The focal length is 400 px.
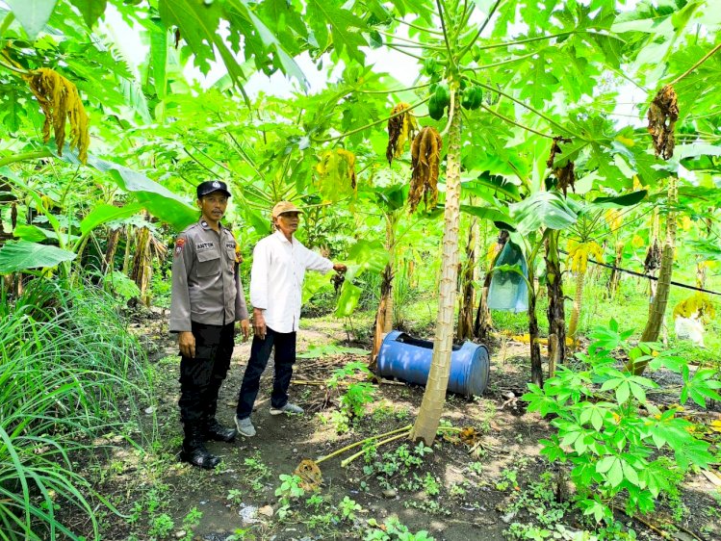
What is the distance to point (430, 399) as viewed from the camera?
2803mm

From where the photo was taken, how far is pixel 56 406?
8.82ft

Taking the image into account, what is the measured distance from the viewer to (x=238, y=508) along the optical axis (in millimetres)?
2361

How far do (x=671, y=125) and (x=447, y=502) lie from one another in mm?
2570

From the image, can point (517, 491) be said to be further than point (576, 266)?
No

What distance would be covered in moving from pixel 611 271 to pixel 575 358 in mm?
9448

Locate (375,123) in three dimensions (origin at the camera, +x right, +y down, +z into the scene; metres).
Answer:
(0.10, -0.95, 2.61)

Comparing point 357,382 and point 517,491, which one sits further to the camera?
point 357,382

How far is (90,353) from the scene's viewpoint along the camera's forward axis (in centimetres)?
247

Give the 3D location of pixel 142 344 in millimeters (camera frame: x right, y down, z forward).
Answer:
(-2922, 989, 5399)

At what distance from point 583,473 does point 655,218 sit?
4515 mm

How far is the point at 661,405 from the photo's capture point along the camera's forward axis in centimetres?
411

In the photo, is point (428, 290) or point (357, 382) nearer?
point (357, 382)

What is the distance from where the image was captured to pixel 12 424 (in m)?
2.33

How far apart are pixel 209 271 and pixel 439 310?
1.68 metres

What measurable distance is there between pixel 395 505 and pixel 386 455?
409mm

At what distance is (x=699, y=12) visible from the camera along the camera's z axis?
156 centimetres

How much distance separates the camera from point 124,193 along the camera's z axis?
227 inches

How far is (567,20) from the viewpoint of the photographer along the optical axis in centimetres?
236

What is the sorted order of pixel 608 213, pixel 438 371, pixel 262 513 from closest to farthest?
pixel 262 513 < pixel 438 371 < pixel 608 213

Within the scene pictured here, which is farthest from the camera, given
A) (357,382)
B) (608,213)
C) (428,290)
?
(428,290)

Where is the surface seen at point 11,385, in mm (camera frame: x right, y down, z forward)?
(-1758, 579, 2021)

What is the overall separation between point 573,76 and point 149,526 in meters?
3.87
